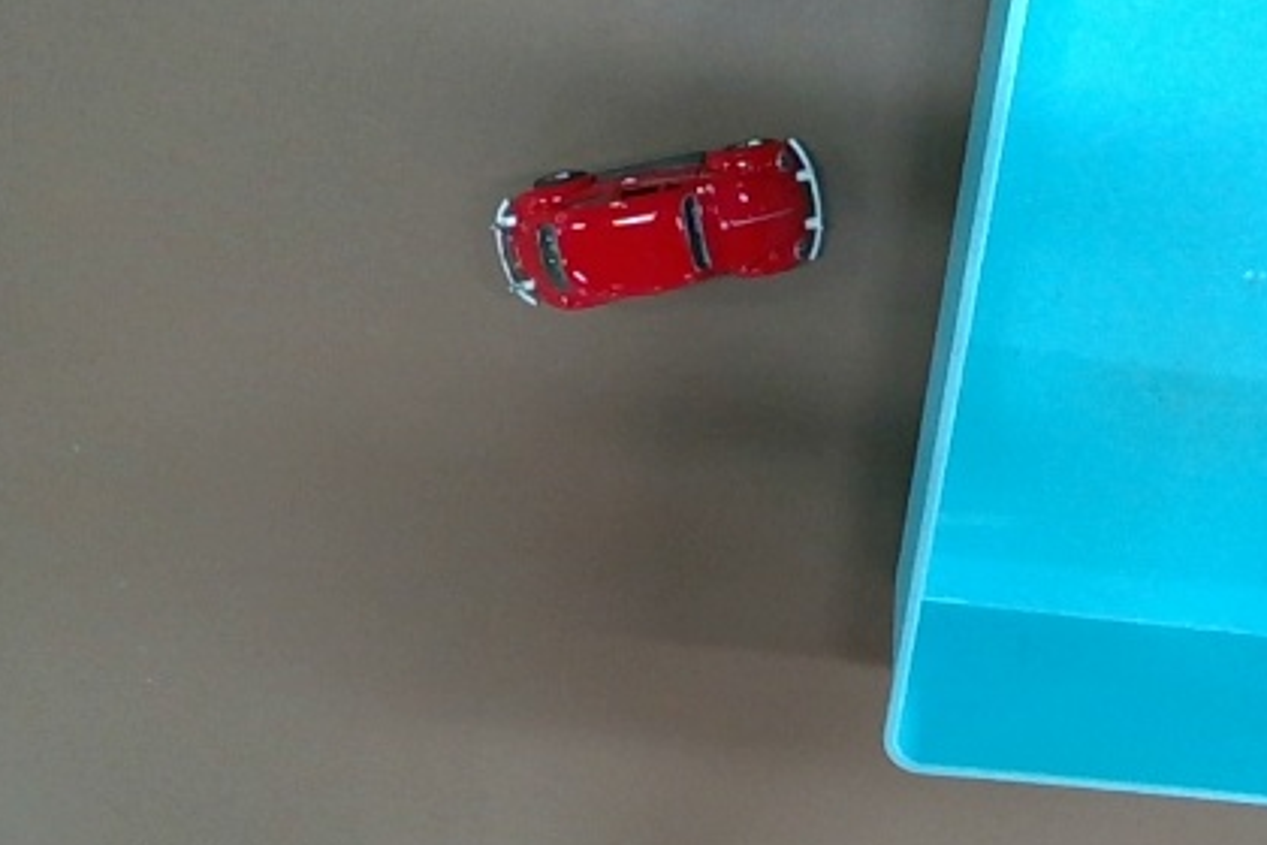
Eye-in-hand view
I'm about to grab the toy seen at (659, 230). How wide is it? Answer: About 4.3 cm.
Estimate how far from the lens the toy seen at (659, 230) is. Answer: About 40.0 cm.
